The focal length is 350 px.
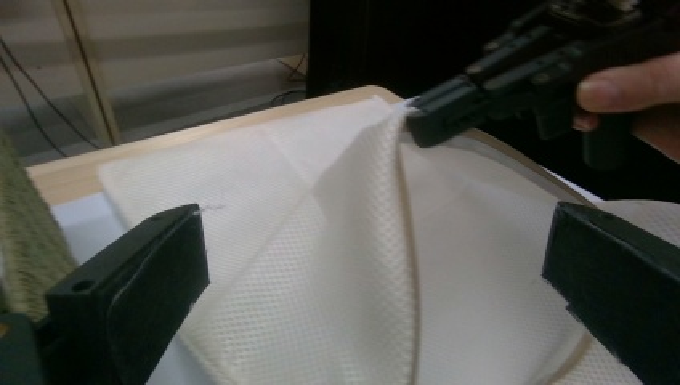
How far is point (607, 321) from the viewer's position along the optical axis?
0.073 metres

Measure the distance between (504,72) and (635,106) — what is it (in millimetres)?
62

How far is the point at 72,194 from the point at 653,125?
1.559ft

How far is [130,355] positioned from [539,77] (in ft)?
0.633

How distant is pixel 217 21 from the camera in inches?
56.05

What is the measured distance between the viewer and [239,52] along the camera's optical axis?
1573 millimetres

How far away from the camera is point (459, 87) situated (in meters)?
0.195

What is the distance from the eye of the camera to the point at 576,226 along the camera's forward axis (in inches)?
3.12

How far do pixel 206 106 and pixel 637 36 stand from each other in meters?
1.754

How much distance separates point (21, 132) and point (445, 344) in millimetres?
1705

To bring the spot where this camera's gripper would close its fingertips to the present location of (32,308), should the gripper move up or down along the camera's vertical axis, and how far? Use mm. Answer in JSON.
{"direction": "down", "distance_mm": 34}

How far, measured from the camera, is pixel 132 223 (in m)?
0.306

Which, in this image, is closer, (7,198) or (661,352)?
(661,352)

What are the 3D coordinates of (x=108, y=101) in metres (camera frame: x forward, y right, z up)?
(1.336, -0.898, 0.352)

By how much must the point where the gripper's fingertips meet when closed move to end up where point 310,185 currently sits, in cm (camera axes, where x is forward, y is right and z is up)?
(26.8, -4.2, 1.6)

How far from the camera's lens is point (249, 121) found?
1.669 ft

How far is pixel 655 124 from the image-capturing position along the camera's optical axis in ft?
0.657

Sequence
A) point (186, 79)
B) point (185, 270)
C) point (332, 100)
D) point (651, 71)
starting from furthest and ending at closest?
point (186, 79) > point (332, 100) > point (651, 71) > point (185, 270)

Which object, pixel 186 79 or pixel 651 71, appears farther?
pixel 186 79

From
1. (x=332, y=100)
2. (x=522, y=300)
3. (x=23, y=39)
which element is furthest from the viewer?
(x=23, y=39)

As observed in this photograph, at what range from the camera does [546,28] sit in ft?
0.619

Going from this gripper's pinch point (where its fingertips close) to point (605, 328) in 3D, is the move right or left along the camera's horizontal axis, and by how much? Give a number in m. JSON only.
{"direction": "right", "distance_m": 0.047}

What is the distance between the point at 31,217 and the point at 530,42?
0.980ft

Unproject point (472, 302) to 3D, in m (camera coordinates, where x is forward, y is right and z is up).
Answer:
(0.286, 0.109, -0.090)

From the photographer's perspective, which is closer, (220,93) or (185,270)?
(185,270)

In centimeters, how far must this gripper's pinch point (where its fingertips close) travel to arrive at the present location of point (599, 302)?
6.3

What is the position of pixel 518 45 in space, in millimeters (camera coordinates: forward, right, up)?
(191, 99, 81)
